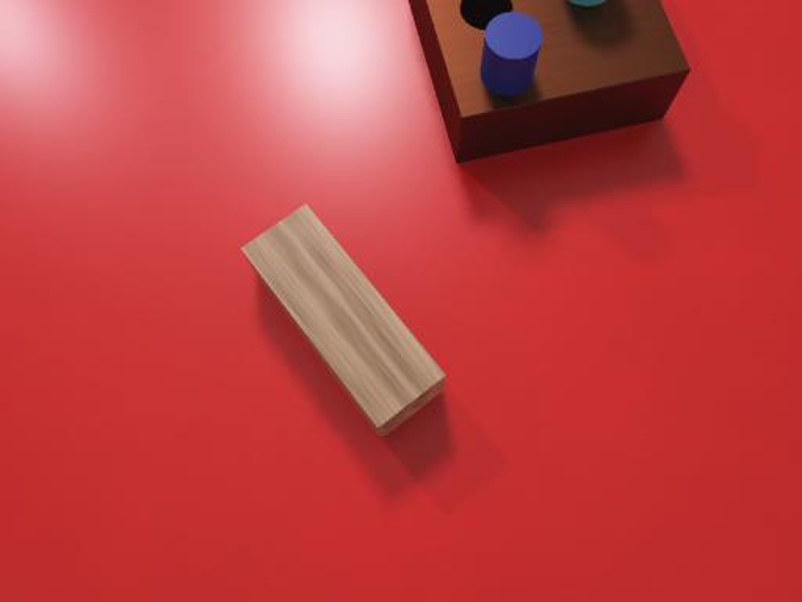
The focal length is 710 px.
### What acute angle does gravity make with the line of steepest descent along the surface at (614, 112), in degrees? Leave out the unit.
0

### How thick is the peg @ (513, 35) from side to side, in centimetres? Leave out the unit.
2.5

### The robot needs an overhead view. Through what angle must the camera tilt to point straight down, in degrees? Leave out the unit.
19

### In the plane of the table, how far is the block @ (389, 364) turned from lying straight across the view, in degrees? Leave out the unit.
52

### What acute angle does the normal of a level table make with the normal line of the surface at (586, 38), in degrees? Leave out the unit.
0

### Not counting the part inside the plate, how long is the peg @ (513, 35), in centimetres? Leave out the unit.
2.6

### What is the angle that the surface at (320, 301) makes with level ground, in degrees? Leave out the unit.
0

